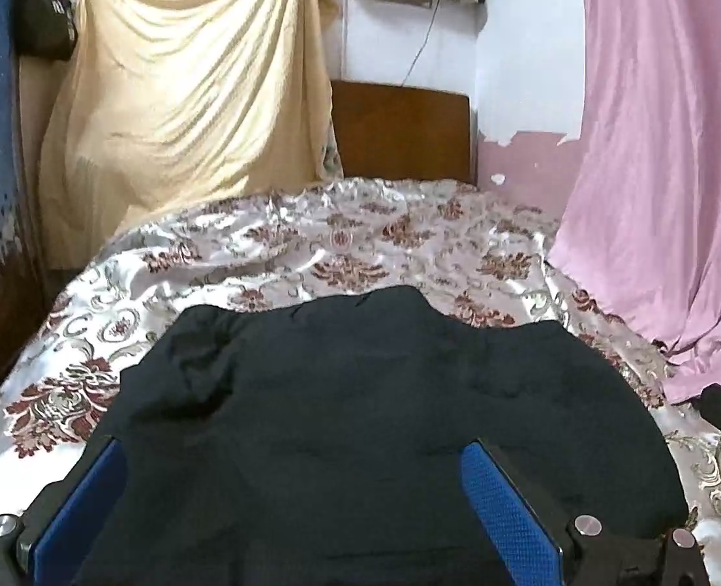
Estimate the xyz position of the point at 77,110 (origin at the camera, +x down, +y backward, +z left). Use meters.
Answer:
(-0.705, -1.093, 0.989)

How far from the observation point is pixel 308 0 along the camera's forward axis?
4.900ft

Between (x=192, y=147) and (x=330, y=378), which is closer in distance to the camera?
(x=330, y=378)

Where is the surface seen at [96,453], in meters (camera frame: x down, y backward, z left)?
(0.042, -0.083, 0.068)

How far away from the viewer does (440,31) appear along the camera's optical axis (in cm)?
174.9

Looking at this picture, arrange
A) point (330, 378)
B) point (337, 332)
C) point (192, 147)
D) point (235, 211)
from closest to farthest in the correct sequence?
point (330, 378) → point (337, 332) → point (235, 211) → point (192, 147)

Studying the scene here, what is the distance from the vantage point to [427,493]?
22.6 centimetres

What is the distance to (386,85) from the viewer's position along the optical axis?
1769 millimetres

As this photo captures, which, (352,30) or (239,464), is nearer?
(239,464)

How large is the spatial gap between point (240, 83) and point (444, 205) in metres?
0.900

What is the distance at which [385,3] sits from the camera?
1658mm

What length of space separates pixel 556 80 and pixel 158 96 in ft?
5.025

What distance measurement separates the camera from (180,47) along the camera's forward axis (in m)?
1.325

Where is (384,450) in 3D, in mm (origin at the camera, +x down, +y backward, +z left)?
(101, -246, -18)

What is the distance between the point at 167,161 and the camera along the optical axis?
4.011 ft

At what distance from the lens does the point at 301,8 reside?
148.7 centimetres

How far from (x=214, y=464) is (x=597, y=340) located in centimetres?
61.5

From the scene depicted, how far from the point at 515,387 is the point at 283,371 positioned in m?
0.204

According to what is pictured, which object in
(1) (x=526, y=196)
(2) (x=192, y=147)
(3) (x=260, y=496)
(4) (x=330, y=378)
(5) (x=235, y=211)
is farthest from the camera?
(1) (x=526, y=196)

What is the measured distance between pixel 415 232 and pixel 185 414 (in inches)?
35.53

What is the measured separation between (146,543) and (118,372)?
29.0 centimetres

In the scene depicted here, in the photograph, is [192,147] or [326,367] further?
[192,147]

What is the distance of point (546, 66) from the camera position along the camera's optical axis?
132.5 centimetres
